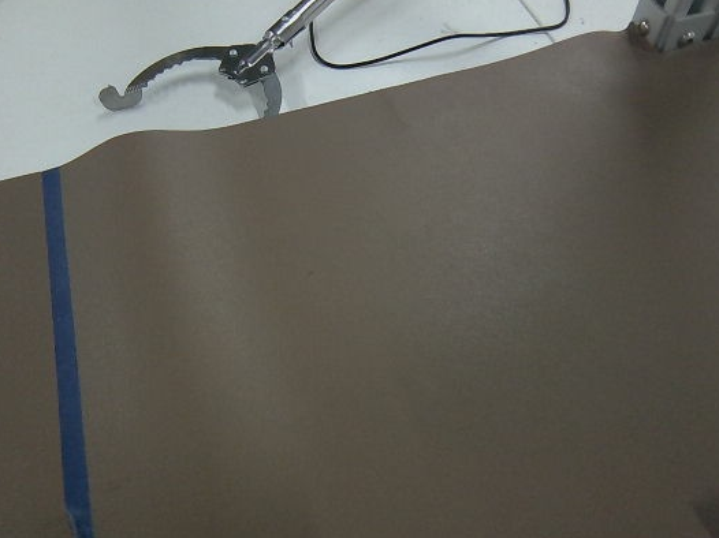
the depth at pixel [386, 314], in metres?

approximately 0.302 metres

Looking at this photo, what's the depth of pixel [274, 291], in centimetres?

approximately 31.0 centimetres

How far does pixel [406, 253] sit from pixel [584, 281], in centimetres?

approximately 8.7 centimetres

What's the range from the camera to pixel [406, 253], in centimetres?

approximately 32.2 centimetres

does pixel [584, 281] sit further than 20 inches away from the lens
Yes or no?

no

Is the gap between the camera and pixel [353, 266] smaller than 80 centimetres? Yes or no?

yes

